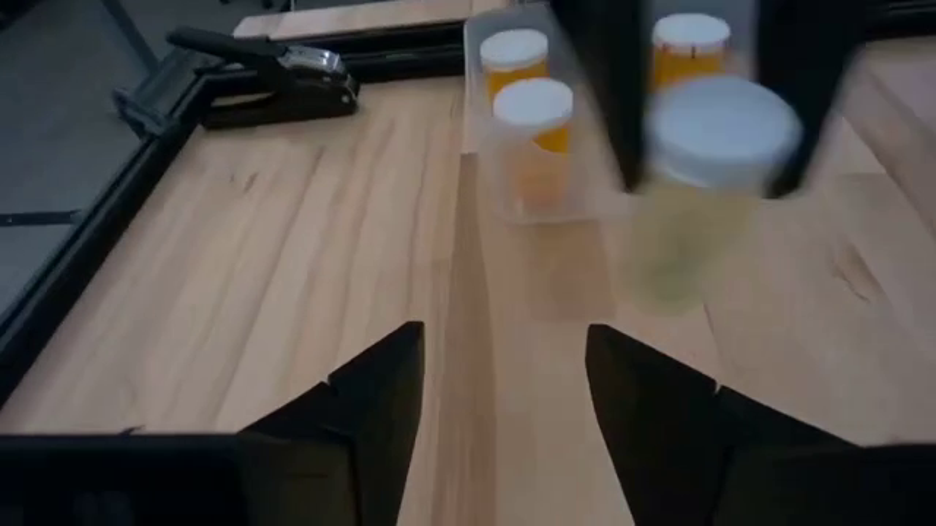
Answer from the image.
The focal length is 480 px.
How far across, left or right, is the white cap near column 515, row 48 from the jaws (millimetres)? A rough figure will do.

right by 17 mm

How far do I shift left or right to line up with the bottle near column 723, row 126?
[A] right by 37 mm
[B] left by 37 mm

A

To point my fingers straight at the white cap near column 515, row 48, up or down in my image?
[A] down
[B] up

B

What advance is still needed to bring the fingertips level with the white cap near column 515, row 48?
[A] 352 mm
[B] 238 mm
[C] 161 mm
[D] 521 mm

B

My hand camera: how far up or down to the bottle near column 723, row 126 from my aim?
[A] up by 50 mm
[B] down by 50 mm

A

